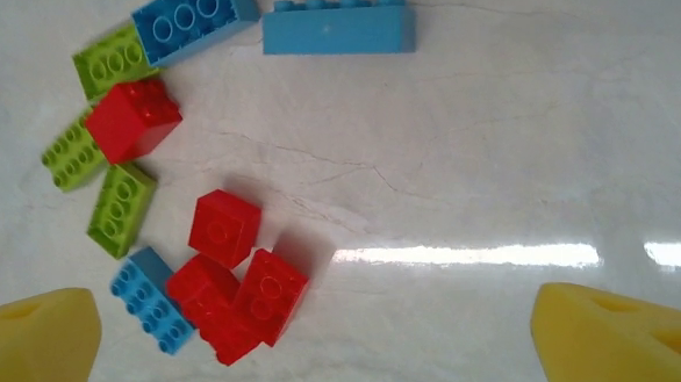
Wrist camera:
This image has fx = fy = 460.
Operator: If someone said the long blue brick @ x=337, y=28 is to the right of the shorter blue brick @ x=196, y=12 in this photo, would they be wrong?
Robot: no
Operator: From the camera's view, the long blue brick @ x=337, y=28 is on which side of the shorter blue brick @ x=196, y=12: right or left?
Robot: right
